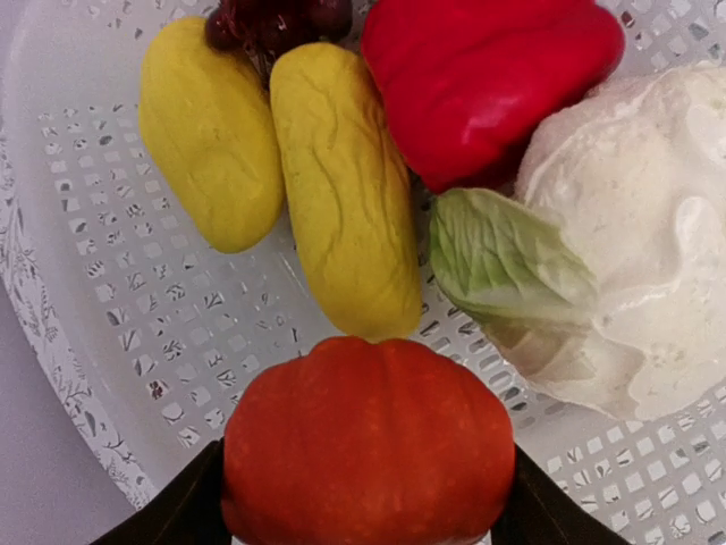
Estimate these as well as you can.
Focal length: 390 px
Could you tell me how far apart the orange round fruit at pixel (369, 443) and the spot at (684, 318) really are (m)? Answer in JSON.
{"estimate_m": 0.087}
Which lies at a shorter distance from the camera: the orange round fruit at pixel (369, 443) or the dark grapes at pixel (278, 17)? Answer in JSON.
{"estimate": "orange round fruit"}
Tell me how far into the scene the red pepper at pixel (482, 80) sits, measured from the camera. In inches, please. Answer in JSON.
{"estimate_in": 3.5}
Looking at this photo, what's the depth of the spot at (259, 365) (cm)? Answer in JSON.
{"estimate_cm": 16.6}
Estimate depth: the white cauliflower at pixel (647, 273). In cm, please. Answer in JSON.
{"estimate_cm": 7.6}
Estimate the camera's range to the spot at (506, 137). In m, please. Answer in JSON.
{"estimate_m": 0.094}
